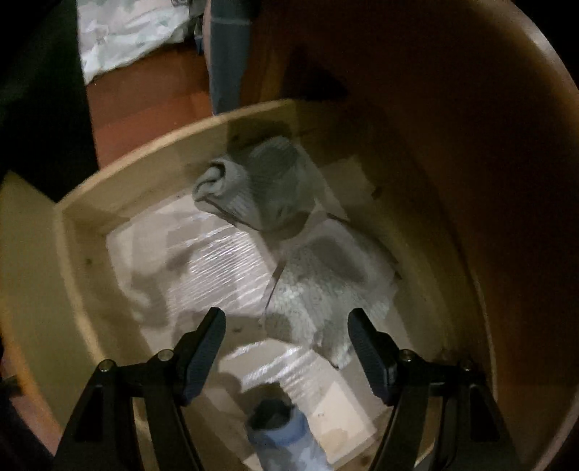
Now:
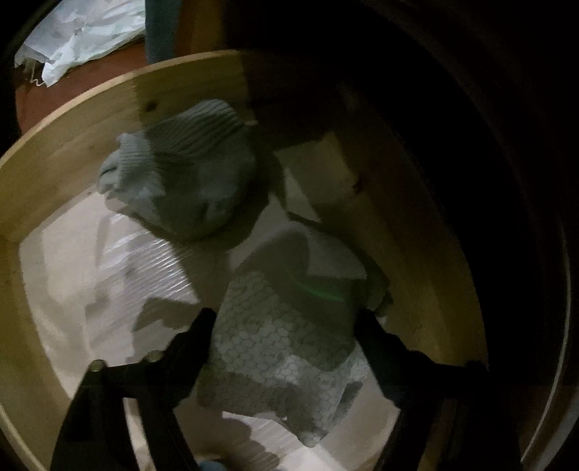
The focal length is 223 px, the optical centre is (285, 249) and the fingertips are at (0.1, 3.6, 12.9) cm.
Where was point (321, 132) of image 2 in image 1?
[348, 153]
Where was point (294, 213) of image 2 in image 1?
[331, 214]
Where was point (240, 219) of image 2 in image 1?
[298, 217]
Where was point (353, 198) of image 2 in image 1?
[371, 202]
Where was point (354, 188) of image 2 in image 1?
[372, 195]
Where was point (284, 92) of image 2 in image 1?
[322, 123]
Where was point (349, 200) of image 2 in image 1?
[368, 204]
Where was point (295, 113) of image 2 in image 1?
[329, 138]
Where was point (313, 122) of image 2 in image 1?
[342, 144]
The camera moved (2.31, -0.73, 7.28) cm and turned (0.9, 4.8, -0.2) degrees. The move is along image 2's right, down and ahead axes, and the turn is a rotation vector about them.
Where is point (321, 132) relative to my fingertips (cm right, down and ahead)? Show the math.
In image 1: (348, 153)
Lens distortion: large, but it mostly cancels out here
With the camera's turn undone = (348, 153) rotated by (-0.9, -4.8, 0.2) degrees = (328, 159)
Disparity in y = 159 - 132 = 27 px
Pixels from centre = 159 - 249 = -90 px
Depth = (focal length · move down - pixels from centre · move ahead) / disparity = (223 · (-0.73) - (-90) · 7.28) / 27 = (-162.79 - (-655.2)) / 27 = 492.41 / 27 = 18.2 cm
Right of the camera ≈ 3.2 cm
Down from the camera ≈ -10.7 cm
From the fingertips = (right, down, depth) - fingertips = (3.2, -10.7, 18.2) - (0.1, 3.6, 12.9) = (3.1, -14.3, 5.3) cm
Between the fingers? no
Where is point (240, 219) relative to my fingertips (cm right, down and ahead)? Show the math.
In image 1: (298, 217)
Lens distortion: small
With the camera's turn undone = (298, 217) rotated by (-0.9, -4.8, 0.2) degrees = (279, 221)
Disparity in x = 279 - 240 = 39 px
Pixels from centre = 279 - 285 = -6 px
Depth = (focal length · move right - pixels from centre · move ahead) / disparity = (223 · 2.31 - (-6) · 7.28) / 39 = (515.13 - (-43.68)) / 39 = 558.81 / 39 = 14.3 cm
Right of the camera = (x - centre x) · depth / focal length = (240 - 285) · 14.3 / 223 = -2.9 cm
Down from the camera = (y - centre y) · depth / focal length = (219 - 249) · 14.3 / 223 = -1.9 cm
From the fingertips = (right, down, depth) - fingertips = (-2.9, -1.9, 14.3) - (0.1, 3.6, 12.9) = (-3.0, -5.5, 1.4) cm
Between the fingers? no
